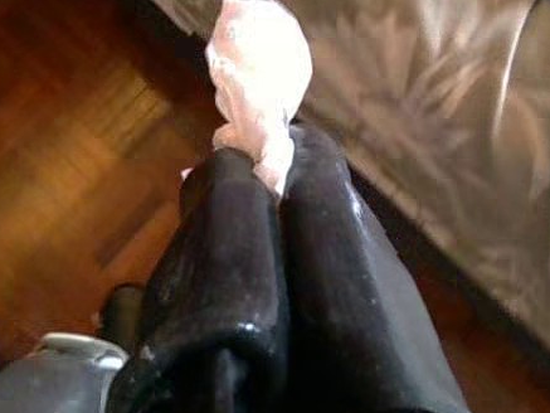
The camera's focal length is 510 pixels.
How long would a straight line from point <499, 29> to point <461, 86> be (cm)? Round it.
3
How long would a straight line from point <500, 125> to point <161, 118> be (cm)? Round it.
47
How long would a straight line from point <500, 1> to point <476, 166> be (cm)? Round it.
10
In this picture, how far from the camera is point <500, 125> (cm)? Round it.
30
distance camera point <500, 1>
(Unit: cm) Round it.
28
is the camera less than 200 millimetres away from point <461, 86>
No.
